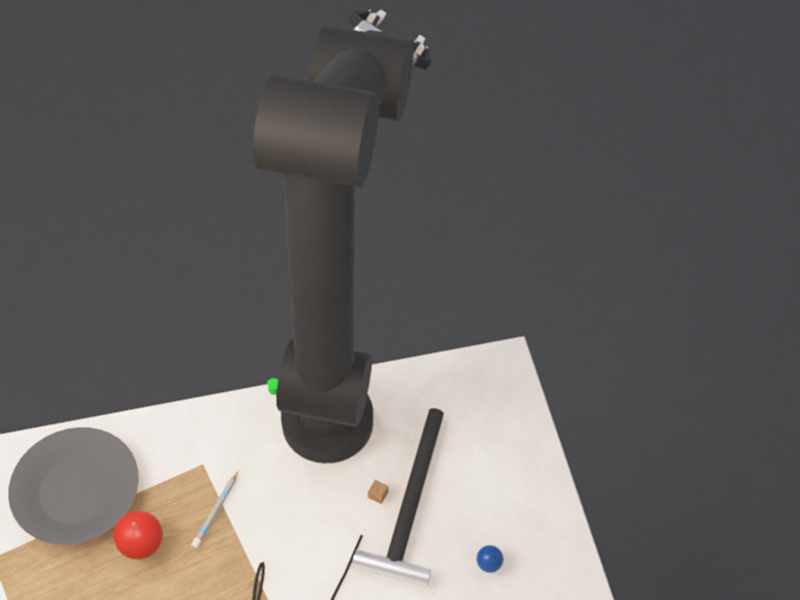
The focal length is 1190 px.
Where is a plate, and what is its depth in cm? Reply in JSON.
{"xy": [73, 485], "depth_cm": 178.3}
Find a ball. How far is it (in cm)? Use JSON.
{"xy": [489, 558], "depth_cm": 169.5}
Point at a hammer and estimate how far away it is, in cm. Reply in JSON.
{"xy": [406, 515], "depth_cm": 174.3}
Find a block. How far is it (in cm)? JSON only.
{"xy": [378, 491], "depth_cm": 176.6}
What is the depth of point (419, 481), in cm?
177.5
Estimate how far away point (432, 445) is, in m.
1.812
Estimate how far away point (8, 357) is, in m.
2.958
